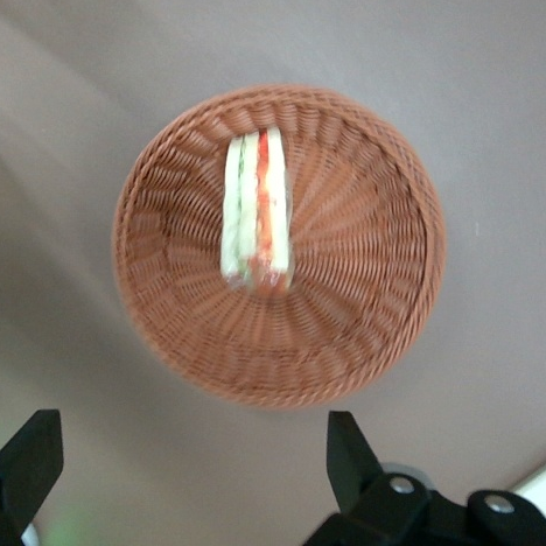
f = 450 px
Not the length, the width: how wide is the basket?
[1] 29 cm
[2] 16 cm
[1]

In this picture, how far from the camera is the basket?
[1] 336 cm
[2] 84 cm
[3] 168 cm
[4] 42 cm
[4]

